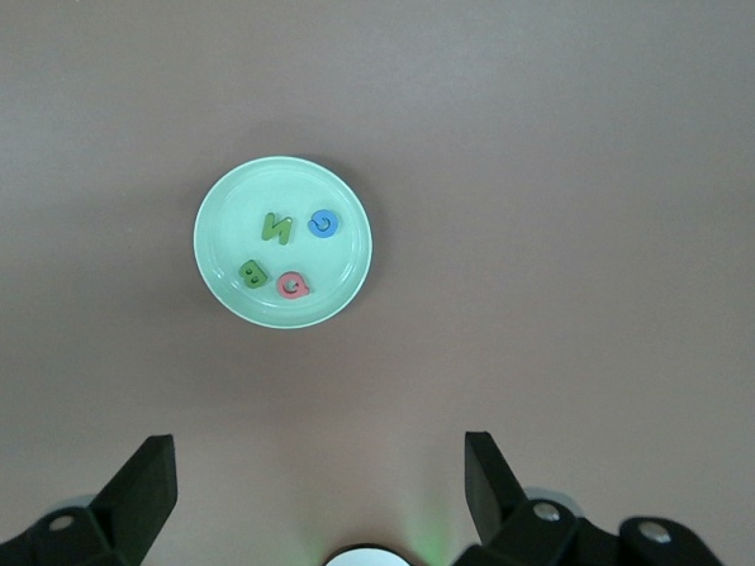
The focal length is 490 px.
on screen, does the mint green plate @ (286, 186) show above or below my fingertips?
above
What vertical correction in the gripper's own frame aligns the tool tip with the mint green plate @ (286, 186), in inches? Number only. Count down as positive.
-4.0
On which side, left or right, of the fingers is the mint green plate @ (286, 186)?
left
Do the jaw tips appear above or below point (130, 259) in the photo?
below
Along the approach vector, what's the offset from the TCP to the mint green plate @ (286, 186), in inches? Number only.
15.7
